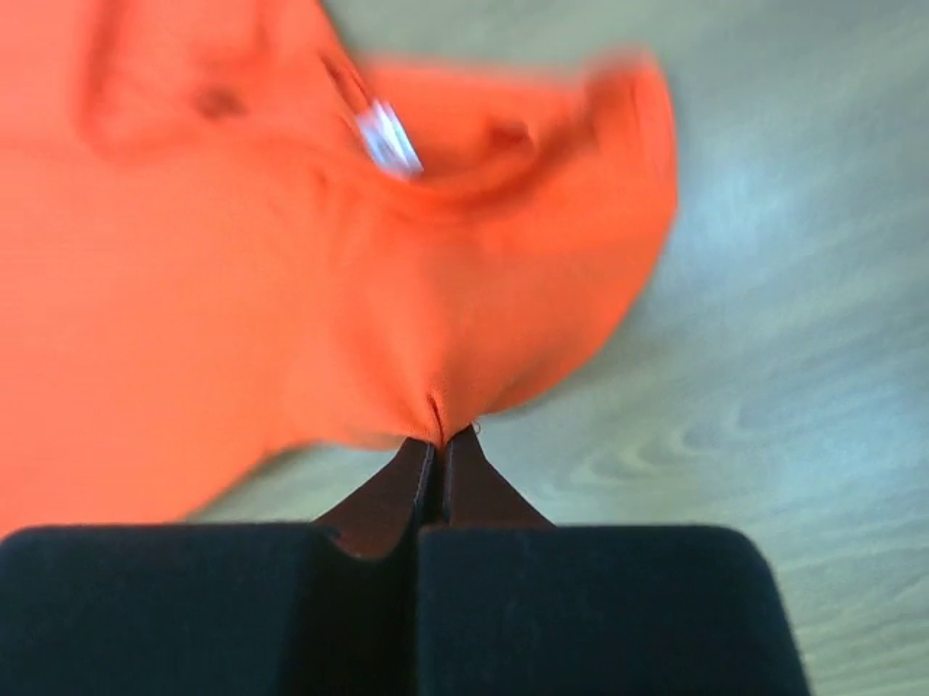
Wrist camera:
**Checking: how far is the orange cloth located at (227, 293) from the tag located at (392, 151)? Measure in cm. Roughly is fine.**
about 12 cm

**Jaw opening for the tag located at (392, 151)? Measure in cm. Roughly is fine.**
about 2 cm

